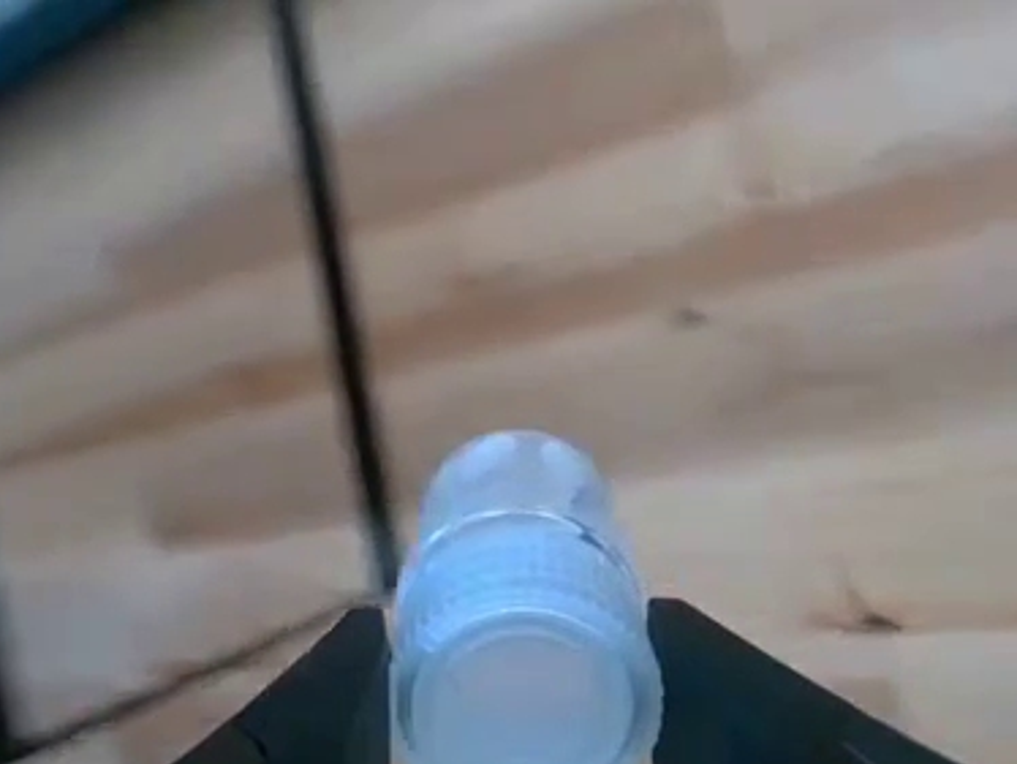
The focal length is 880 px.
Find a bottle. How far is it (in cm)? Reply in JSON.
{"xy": [523, 678], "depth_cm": 9.0}
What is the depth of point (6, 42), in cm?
33.6
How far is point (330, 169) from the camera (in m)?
0.277
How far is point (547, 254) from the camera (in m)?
0.247
